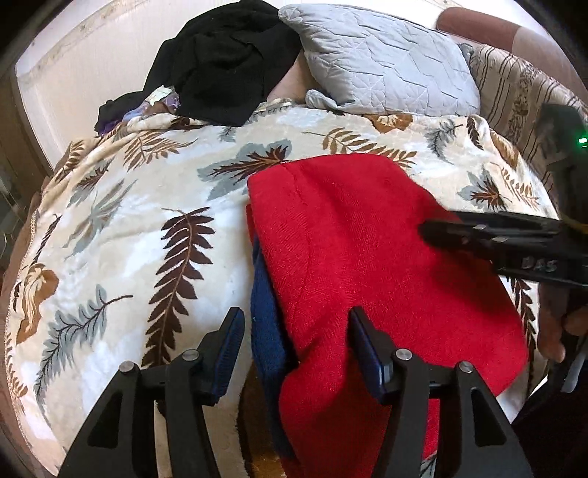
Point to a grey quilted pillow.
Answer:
(386, 59)

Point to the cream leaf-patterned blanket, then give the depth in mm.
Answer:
(110,228), 210 mm

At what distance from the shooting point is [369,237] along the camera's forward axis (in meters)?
0.134

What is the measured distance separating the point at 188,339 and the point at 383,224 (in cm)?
16.8

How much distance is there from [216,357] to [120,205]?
0.926 feet

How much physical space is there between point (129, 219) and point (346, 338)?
0.271m

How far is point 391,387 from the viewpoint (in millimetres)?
61

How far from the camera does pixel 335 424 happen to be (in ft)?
0.235

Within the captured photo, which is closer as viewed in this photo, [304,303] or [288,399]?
[288,399]

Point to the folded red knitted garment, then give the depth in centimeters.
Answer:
(368, 265), 12.4 centimeters

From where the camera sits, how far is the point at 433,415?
0.229ft

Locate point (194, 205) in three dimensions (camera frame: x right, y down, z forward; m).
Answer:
(-0.115, -0.056, 0.242)

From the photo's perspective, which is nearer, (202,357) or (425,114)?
(202,357)

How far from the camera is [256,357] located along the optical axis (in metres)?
0.106

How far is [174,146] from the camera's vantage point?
0.330 metres

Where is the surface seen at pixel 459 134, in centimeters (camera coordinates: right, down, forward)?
(38.2, -27.3, 35.7)

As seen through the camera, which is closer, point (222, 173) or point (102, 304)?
point (102, 304)

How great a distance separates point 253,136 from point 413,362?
1.244 ft

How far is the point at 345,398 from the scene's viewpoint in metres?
0.079

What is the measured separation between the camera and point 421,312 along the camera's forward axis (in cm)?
10.6
